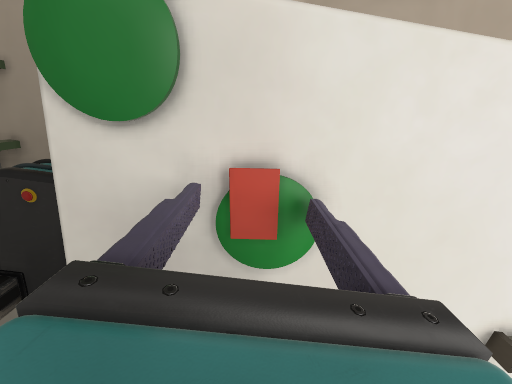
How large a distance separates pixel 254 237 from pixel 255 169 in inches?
2.79

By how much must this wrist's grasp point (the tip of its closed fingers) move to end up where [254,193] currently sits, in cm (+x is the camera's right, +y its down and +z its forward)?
(0.0, -0.9, 0.7)

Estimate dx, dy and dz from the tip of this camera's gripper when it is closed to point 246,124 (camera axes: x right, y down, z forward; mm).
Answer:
(-8, -74, 1)

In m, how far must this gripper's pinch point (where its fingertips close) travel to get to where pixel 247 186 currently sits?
0.018

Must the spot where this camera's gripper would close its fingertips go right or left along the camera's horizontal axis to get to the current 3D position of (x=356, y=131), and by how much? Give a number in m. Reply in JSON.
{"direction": "right", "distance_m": 0.097}

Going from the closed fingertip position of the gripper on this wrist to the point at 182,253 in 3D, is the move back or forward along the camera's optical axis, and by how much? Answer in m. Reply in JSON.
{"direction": "forward", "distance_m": 0.047}

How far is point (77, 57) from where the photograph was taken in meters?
0.175

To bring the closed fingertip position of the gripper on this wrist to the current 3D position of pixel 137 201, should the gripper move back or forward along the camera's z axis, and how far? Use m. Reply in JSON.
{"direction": "forward", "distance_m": 0.026}

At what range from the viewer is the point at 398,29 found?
7.29 inches

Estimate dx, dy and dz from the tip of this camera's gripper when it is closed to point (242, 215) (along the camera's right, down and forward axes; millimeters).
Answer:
(-12, 13, 13)

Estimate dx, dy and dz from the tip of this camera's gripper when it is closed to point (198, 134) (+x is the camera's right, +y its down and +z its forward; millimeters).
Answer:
(-54, -65, 4)

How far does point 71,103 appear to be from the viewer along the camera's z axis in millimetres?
192

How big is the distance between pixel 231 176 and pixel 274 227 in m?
0.067

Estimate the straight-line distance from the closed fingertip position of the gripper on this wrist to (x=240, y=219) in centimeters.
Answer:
2.7

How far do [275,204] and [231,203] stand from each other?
43 mm

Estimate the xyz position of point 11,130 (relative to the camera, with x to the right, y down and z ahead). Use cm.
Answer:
(-101.5, -25.5, 92.3)

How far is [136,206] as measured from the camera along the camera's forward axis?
0.774 feet

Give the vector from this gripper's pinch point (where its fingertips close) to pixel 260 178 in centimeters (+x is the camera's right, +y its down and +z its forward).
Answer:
(0.5, -2.3, 0.2)

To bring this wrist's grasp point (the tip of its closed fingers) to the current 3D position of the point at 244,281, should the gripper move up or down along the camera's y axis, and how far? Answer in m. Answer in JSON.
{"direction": "down", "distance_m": 0.020}

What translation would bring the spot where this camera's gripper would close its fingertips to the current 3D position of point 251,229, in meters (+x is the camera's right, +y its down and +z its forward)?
(-0.003, 0.028, 0.018)
